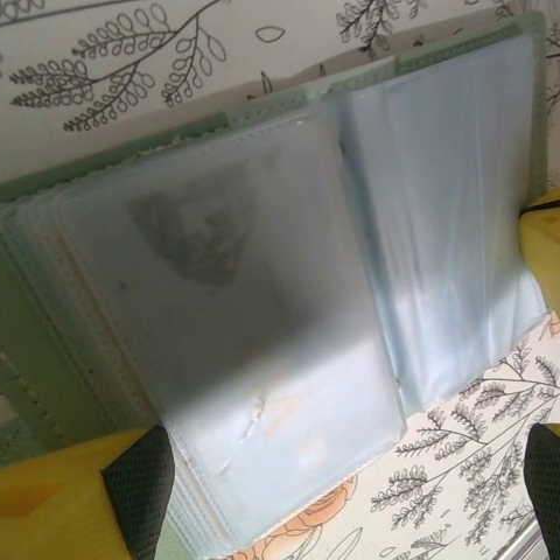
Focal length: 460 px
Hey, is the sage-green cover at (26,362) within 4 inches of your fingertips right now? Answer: Yep
